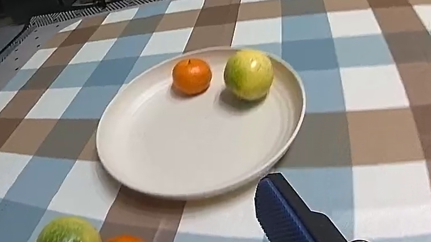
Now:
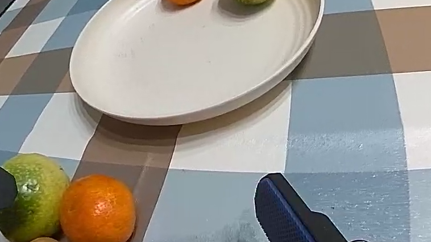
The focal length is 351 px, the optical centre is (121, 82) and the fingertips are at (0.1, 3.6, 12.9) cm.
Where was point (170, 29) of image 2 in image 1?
[179, 116]
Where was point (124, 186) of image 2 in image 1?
out of view
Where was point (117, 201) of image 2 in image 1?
out of view
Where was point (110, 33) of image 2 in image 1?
[128, 114]
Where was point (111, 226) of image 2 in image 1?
out of view
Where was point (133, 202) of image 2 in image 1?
out of view
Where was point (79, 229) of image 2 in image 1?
out of view
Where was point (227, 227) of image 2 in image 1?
out of view
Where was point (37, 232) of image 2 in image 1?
out of view
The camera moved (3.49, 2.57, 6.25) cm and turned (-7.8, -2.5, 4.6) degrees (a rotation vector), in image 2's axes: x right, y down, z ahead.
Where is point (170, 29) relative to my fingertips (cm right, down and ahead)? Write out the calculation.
In image 1: (179, 116)
Lens distortion: small
With the camera's turn undone = (179, 116) rotated by (7.8, 2.5, -4.6) degrees = (195, 63)
Disparity in y = 63 − 29 = 34 px
Pixels from centre = 63 − 82 = -19 px
Depth = (focal length × move down − pixels from centre × move ahead) / disparity = (351 × 2.57 − (-19) × 6.25) / 34 = (902.07 − (-118.75)) / 34 = 1020.82 / 34 = 30.0 cm
Right of the camera = (x − centre x) × depth / focal length = (170 − 121) × 30.0 / 351 = 4.2 cm
Down from the camera = (y − centre y) × depth / focal length = (29 − 82) × 30.0 / 351 = -4.5 cm
From the fingertips = (right, down, depth) − fingertips = (4.2, -4.5, 30.0) − (0.1, 3.6, 12.9) = (4.1, -8.1, 17.1) cm
Between the fingers? no
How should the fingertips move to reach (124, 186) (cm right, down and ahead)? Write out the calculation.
In image 1: out of view, so can't triangulate
Estimated depth ≈ 17.8 cm
Right of the camera ≈ 0.2 cm
Down from the camera ≈ 5.5 cm
From the fingertips = (right, down, depth) − fingertips = (0.2, 5.5, 17.8) − (0.1, 3.6, 12.9) = (0.1, 1.9, 4.9) cm
Between the fingers? no
